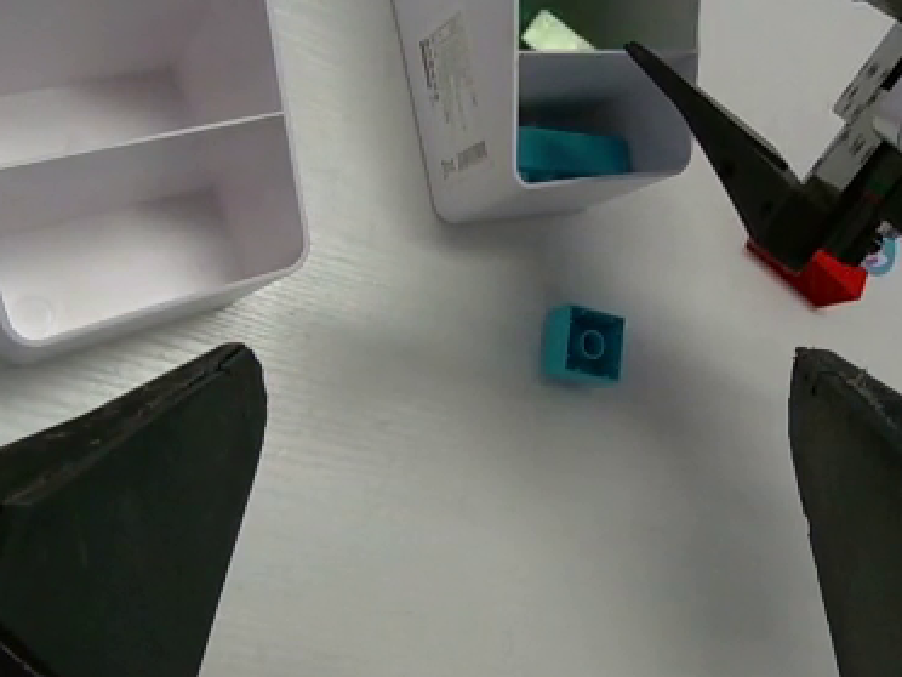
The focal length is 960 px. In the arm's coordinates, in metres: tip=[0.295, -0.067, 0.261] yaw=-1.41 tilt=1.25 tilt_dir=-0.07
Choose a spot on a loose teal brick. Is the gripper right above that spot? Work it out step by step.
Loose teal brick: pixel (583, 343)
Going straight down, the gripper lands at: (156, 466)
Error right in the picture ~ 0.181 m
Error up in the picture ~ 0.066 m
Picture right, in the arm's axes = (cos(yaw), sin(yaw)) = (cos(-1.41), sin(-1.41)) = (0.160, -0.987)
Picture up, in the arm's axes = (-sin(yaw), cos(yaw)) = (0.987, 0.160)
Move = error right * picture right + error up * picture up = 0.181 * (0.160, -0.987) + 0.066 * (0.987, 0.160) = (0.094, -0.168) m
Target = tip + move = (0.295, -0.067) + (0.094, -0.168) = (0.389, -0.235) m
Length of the move = sqrt(0.094**2 + (-0.168)**2) = 0.193 m
Lined up (within 0.02 m)? 0.193 >= 0.02, so no
